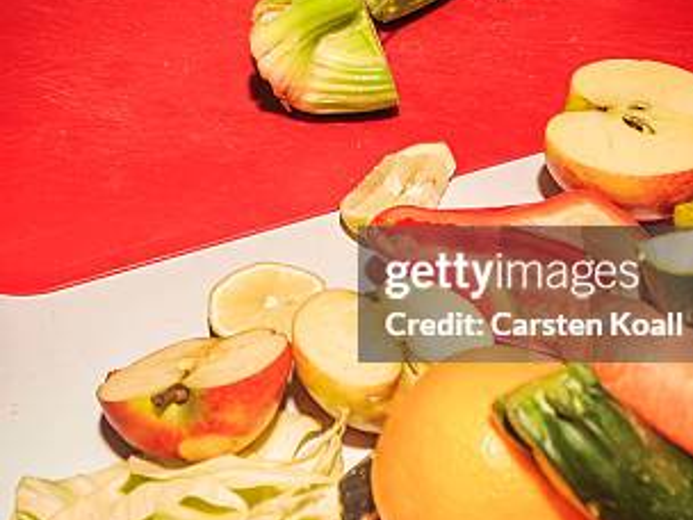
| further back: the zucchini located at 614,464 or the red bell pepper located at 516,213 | The red bell pepper. |
